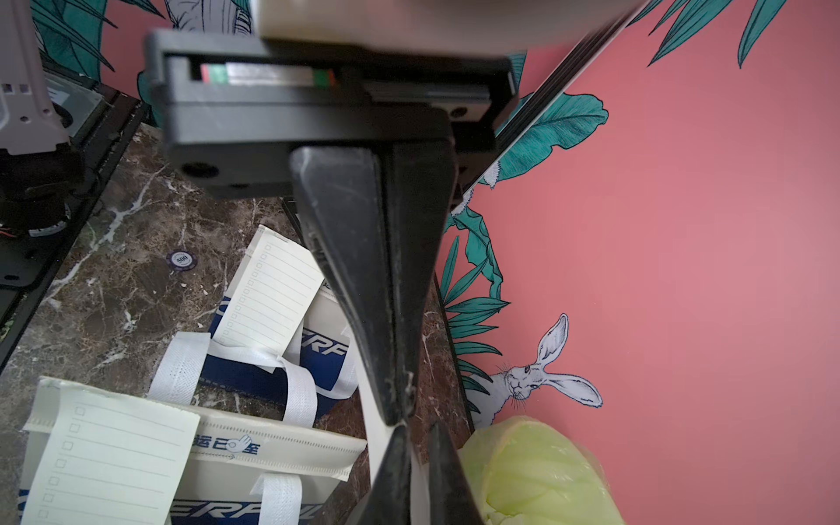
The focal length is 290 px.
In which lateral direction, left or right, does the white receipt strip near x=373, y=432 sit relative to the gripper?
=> left
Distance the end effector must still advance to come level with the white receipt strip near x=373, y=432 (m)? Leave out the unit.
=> 0.008
